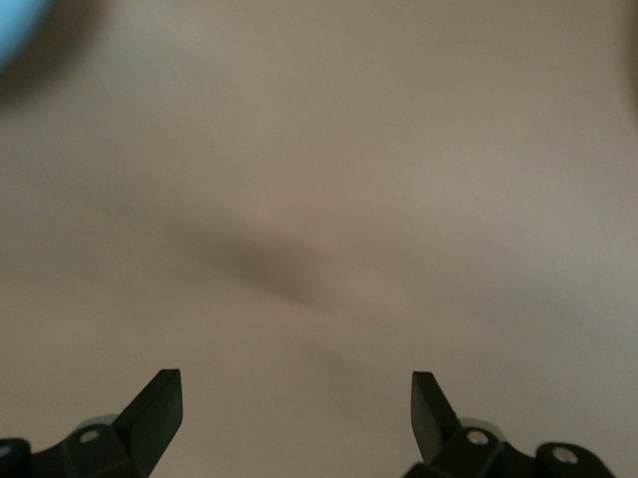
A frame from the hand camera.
Does the camera see the point at (331, 372) from a shorter distance than the point at (272, 112)?
A. No B. Yes
=> A
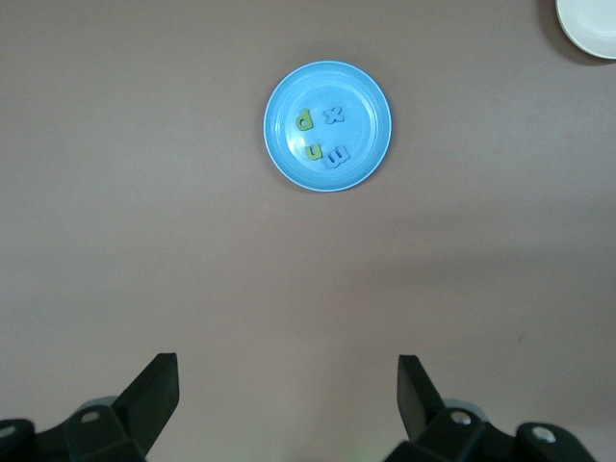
Does the camera see the point at (449, 433) from a shorter distance than the point at (267, 95)?
A. Yes B. No
=> A
